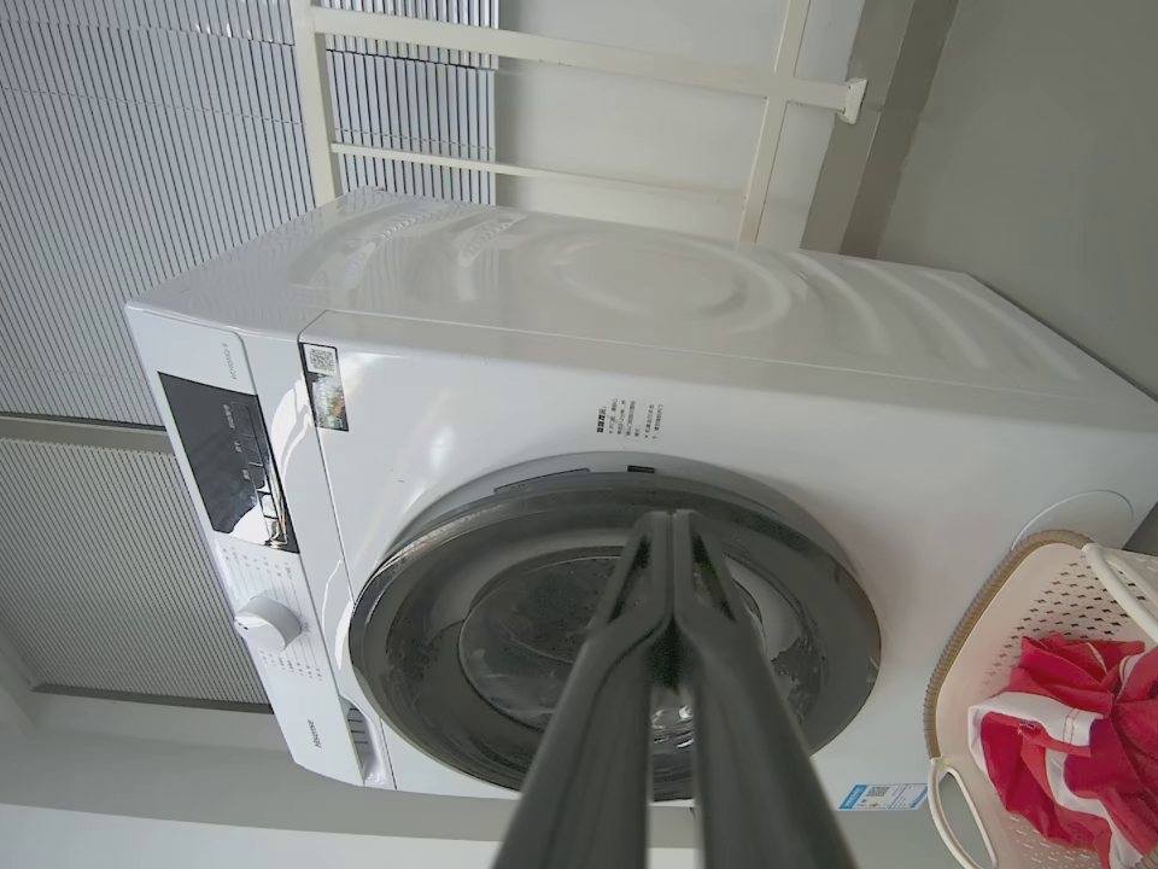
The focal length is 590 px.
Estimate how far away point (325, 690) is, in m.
0.641
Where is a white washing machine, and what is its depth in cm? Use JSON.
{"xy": [726, 363], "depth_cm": 46.8}
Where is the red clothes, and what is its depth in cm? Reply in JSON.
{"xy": [1088, 738], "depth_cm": 44.3}
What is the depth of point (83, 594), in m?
1.835
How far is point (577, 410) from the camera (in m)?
0.449
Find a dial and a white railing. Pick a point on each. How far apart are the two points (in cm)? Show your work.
Dial: at (268, 622), depth ≈ 56.1 cm
White railing: at (775, 110), depth ≈ 117.0 cm
Offset across the image ≈ 107.4 cm
Depth offset = 117.0 - 56.1 = 60.9 cm
Distance = sqrt(offset across the image^2 + depth offset^2) = sqrt(107.4^2 + 60.9^2) = 123.5 cm
